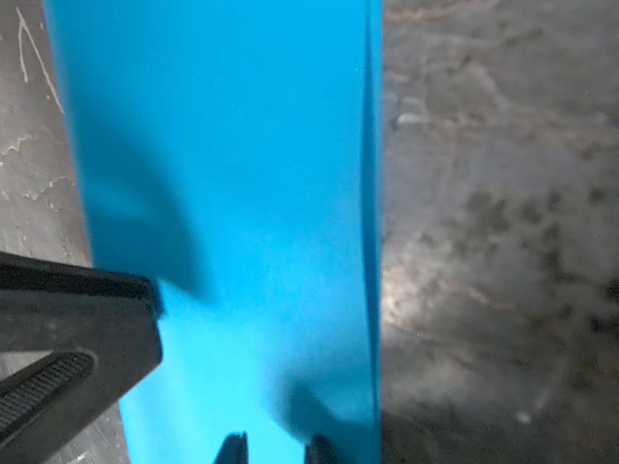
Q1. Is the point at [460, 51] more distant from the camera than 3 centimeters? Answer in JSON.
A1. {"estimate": true}

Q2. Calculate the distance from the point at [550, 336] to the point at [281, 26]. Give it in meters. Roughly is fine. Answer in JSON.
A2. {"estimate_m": 0.06}

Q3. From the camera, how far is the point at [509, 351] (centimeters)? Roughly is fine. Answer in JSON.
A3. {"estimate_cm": 6}

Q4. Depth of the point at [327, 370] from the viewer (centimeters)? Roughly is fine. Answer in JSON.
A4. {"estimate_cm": 9}

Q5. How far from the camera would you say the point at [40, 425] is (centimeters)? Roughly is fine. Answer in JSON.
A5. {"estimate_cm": 9}

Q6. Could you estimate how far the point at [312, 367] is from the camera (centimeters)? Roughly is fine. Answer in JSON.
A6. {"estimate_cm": 9}

